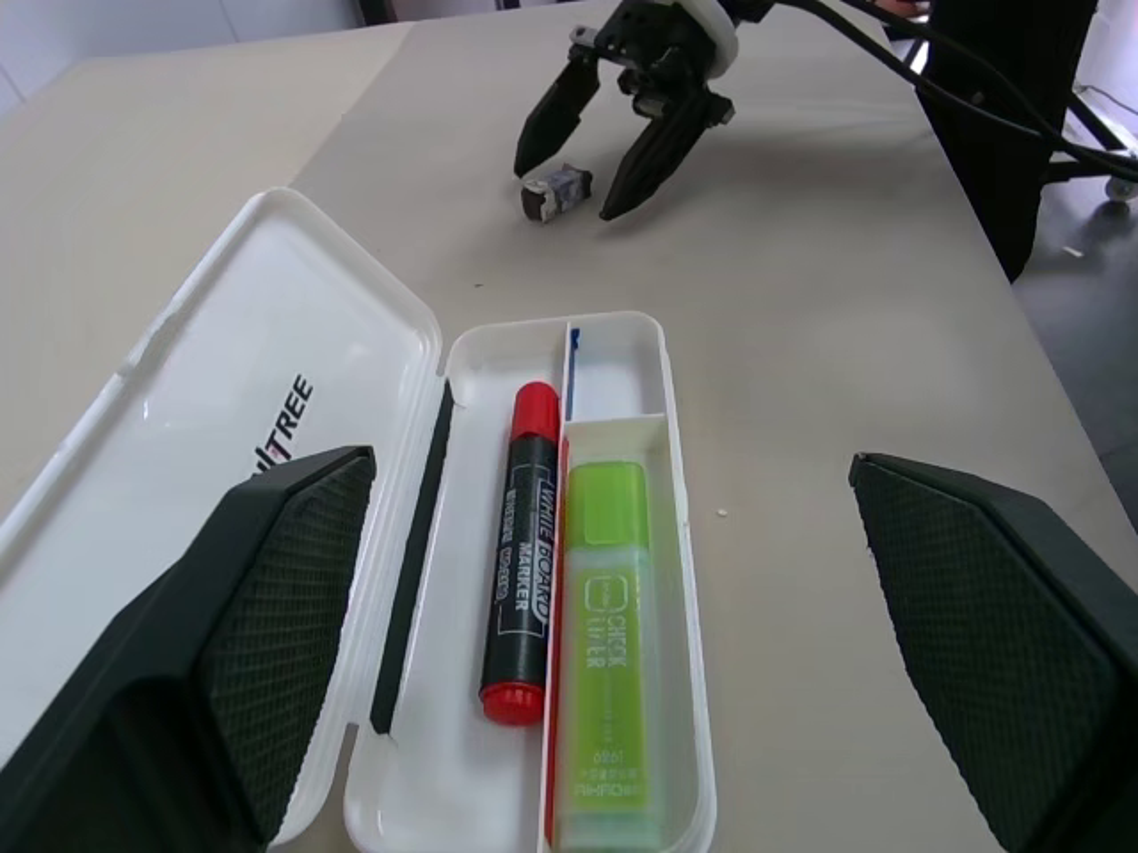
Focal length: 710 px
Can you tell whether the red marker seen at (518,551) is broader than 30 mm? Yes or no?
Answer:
No
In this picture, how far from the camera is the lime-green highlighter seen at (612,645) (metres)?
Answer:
Around 0.19 m
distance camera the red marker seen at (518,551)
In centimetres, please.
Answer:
Around 22 cm
